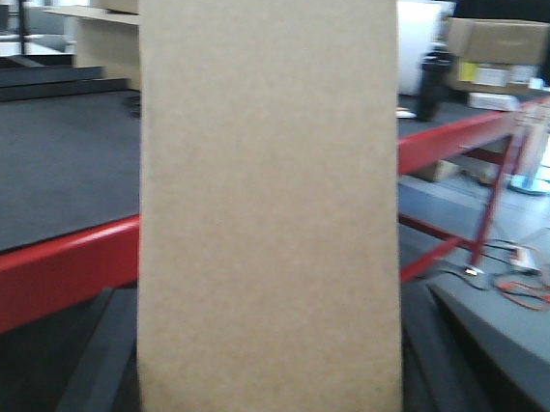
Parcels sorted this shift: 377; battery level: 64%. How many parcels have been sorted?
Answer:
377 parcels have been sorted this shift.
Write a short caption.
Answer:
A plain tan surface is held up close in front of red-railed conveyors in a workspace.
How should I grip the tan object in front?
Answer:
Gently, by both sides, without crushing it.
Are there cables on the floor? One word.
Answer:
Yes
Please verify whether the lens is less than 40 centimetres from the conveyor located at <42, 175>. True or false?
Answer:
false
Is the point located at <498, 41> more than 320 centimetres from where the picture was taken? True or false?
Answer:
false
